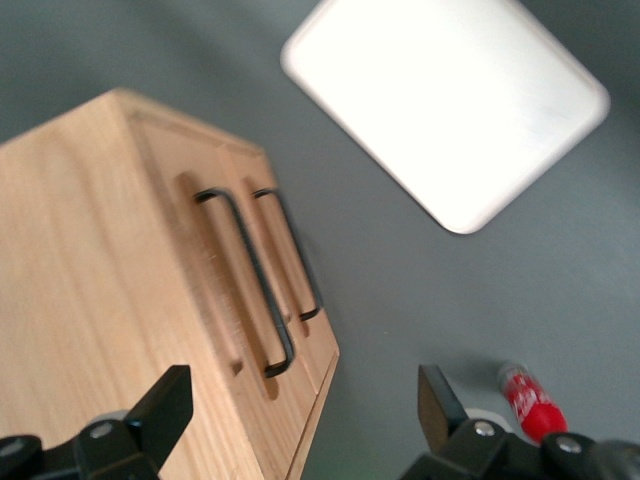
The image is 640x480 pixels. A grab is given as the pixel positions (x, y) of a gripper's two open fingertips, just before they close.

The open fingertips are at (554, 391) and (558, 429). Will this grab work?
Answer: Yes

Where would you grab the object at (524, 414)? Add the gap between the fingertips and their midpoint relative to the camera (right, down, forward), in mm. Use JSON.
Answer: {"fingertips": [[510, 413], [569, 407]], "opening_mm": 71, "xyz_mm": [272, 216, 483]}

